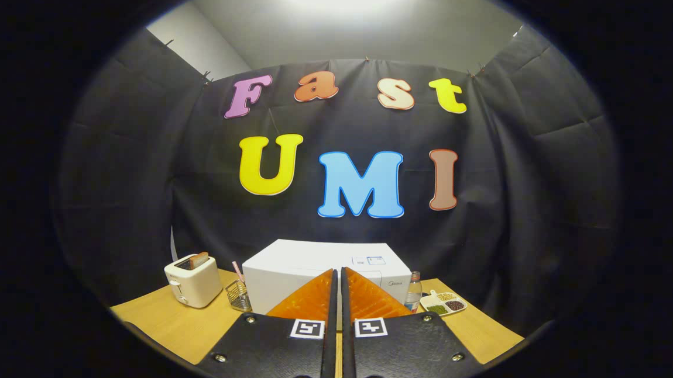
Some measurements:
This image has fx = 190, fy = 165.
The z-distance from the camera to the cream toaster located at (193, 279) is 38.5 cm.
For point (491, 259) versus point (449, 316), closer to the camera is point (449, 316).
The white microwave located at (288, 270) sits 38.3 cm from the camera.
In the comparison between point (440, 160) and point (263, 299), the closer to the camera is point (263, 299).
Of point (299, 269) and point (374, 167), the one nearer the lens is point (299, 269).
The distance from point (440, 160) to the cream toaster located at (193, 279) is 104.0 cm.
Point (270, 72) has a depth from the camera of 87.7 cm.
